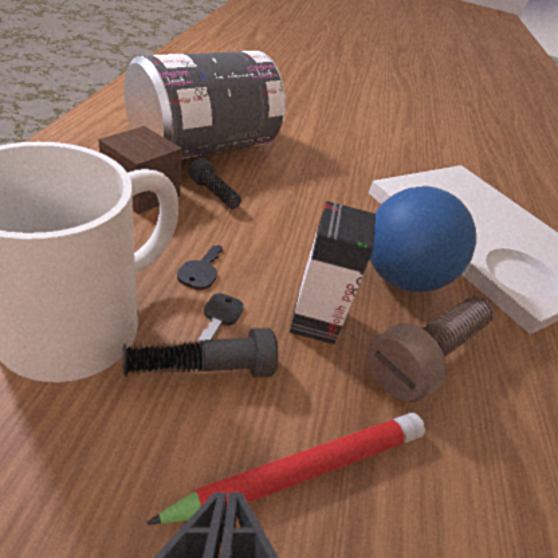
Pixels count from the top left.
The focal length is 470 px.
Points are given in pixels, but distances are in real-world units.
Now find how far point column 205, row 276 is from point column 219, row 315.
about 32 millimeters
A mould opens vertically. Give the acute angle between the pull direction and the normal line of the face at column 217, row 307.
about 1°
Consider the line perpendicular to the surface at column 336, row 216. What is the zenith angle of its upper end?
about 0°
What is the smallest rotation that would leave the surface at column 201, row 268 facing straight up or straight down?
about 1°
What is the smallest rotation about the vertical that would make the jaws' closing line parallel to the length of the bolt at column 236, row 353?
about 11°
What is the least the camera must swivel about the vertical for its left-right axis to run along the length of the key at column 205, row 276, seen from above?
about 69°
